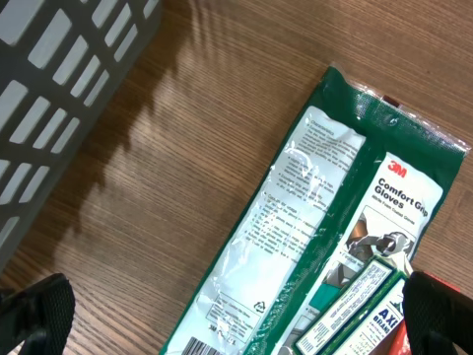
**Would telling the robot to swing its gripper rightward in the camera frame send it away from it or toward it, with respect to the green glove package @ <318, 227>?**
toward it

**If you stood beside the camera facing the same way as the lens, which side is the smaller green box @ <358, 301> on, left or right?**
right

